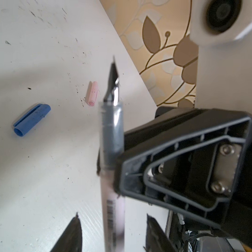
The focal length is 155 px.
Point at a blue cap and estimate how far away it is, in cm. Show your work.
Pixel: (31, 120)
Edge pixels: (15, 133), (46, 104)
Size in the image = √((46 - 15)² + (133 - 104)²) = 42 px
Physical size ≈ 5.6 cm
Distance = focal length · physical size / size in the image = 155 · 5.6 / 42 = 20.7 cm
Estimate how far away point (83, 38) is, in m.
0.362
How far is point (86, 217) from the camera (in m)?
0.220
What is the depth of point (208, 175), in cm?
8.8
